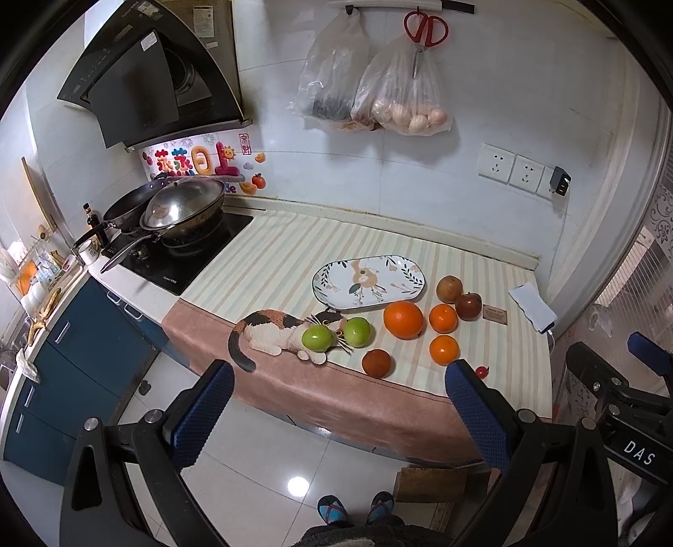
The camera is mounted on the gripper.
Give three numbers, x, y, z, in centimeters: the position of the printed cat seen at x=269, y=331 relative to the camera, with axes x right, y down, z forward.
(-15.5, 10.4, 56.6)

